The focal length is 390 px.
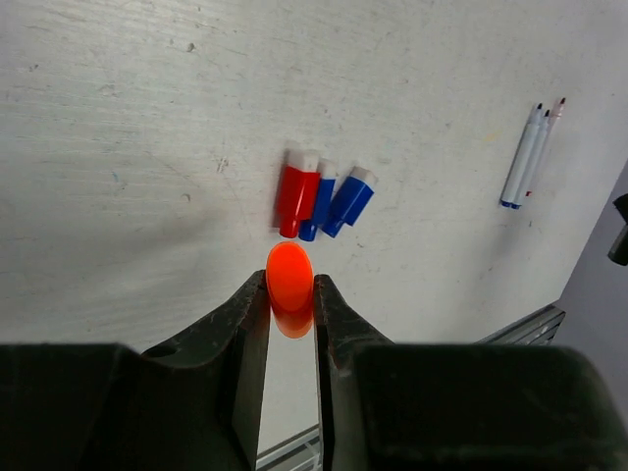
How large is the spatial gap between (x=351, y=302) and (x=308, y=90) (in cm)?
14.5

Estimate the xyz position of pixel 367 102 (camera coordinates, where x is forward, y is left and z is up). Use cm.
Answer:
(19.6, -3.1, 7.0)

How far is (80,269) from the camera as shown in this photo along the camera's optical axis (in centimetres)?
14.1

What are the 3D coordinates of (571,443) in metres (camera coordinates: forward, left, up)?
(0.030, -0.021, -0.016)

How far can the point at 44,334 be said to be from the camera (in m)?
0.143

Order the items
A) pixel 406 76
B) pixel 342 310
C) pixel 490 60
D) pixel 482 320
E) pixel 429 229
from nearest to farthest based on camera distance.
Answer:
pixel 342 310, pixel 406 76, pixel 490 60, pixel 429 229, pixel 482 320

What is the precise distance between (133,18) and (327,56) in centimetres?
8.2

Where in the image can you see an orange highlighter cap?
[289, 275]

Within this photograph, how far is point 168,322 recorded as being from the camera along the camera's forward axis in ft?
0.576

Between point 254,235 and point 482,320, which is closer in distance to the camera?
point 254,235

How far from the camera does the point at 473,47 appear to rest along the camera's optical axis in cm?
23.2

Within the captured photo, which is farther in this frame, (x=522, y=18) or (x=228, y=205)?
(x=522, y=18)

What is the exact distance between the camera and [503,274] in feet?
1.404

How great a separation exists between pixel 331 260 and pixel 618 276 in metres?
0.627

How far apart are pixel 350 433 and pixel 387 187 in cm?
21.5

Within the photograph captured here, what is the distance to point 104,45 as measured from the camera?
11.8 centimetres

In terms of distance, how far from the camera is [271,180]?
0.587ft

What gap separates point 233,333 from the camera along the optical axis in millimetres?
87
